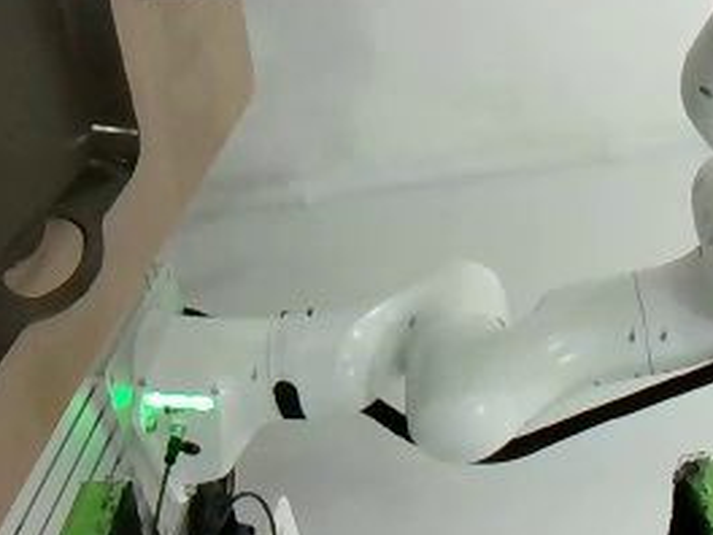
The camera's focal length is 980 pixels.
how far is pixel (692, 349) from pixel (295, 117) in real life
1.03 m
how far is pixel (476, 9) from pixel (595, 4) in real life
0.21 m
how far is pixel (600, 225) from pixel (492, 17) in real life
0.45 m
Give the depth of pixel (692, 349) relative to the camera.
0.91 m
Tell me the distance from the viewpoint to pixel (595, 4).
1.60 m
